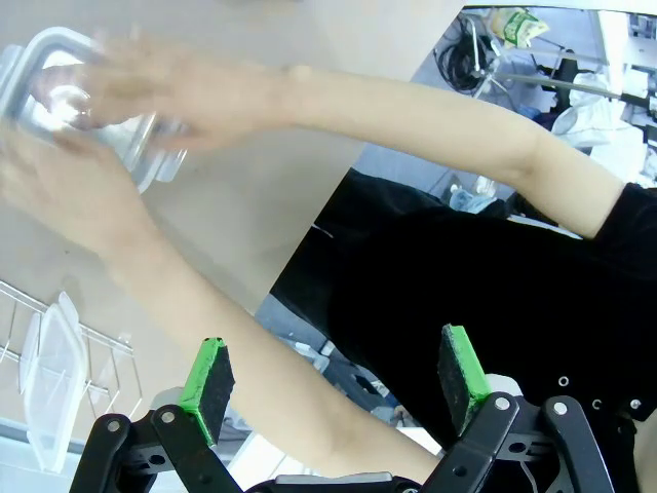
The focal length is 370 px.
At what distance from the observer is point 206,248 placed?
0.494 meters

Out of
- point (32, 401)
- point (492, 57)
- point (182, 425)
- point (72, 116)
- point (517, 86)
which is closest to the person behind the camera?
point (182, 425)

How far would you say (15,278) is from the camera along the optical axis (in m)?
0.340

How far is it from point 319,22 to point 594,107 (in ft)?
8.945

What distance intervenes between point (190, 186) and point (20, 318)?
291mm

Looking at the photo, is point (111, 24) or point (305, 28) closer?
point (111, 24)

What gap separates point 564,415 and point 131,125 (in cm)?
45.5

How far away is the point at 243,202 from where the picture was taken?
0.501m

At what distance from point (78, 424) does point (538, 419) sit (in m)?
0.620

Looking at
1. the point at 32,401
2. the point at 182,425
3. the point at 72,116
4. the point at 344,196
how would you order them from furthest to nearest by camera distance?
the point at 344,196
the point at 32,401
the point at 72,116
the point at 182,425

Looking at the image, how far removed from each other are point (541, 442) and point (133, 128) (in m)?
0.453

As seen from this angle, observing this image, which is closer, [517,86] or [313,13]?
[313,13]

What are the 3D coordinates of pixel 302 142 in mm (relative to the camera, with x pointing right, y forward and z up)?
(-36, 519, 162)

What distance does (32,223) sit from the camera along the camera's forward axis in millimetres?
336

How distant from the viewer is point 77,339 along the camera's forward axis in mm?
313

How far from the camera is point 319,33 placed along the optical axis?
0.463 m

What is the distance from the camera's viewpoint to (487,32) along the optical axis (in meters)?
1.825

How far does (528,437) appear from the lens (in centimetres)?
8.2

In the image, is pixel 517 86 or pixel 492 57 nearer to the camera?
pixel 492 57

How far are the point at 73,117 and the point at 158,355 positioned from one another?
1.163ft

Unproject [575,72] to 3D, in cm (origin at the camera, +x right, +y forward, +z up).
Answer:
(176.8, 201.3, 130.5)

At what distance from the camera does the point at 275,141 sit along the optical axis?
0.493 metres

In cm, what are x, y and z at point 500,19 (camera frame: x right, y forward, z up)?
(99.4, 167.8, 135.9)
